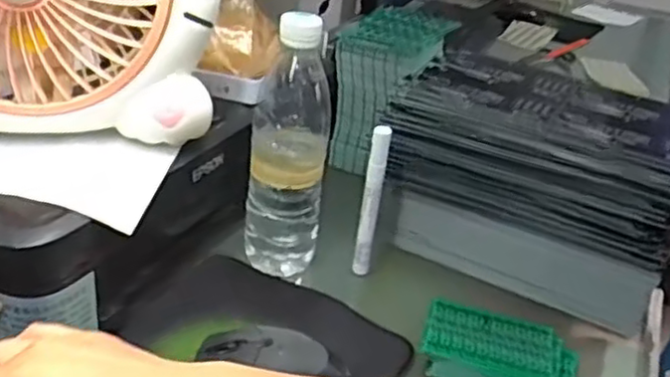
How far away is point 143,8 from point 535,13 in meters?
1.13

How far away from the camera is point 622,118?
606 mm

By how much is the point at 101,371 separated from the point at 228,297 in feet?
1.07

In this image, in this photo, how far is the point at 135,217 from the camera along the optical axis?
48.1 cm

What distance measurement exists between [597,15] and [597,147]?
1.17m

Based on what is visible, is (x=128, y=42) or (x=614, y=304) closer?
(x=128, y=42)

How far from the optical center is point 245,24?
2.234 ft

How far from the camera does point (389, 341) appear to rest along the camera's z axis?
1.847 ft

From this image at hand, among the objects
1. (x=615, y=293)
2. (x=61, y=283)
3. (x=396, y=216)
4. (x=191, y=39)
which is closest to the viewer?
(x=61, y=283)

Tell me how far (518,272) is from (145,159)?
340mm

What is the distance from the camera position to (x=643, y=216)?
0.55 meters

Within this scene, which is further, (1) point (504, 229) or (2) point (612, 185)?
(1) point (504, 229)

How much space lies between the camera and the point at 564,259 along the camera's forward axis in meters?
0.61

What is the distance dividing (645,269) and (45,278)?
1.517 feet

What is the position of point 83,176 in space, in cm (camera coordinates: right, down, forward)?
(-18.4, -0.8, 50.6)

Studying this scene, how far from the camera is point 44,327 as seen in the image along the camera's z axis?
378 millimetres

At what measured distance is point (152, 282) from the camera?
1.842 ft

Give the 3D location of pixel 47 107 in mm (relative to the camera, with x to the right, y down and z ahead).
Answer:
(-206, -57, 501)

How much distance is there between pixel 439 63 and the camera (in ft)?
2.27

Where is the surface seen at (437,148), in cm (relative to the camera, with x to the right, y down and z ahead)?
(8.9, -3.4, 61.5)

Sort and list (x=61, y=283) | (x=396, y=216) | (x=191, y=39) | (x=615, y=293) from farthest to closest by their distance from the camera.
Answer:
(x=396, y=216), (x=615, y=293), (x=191, y=39), (x=61, y=283)

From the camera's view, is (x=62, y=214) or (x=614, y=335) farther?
(x=614, y=335)
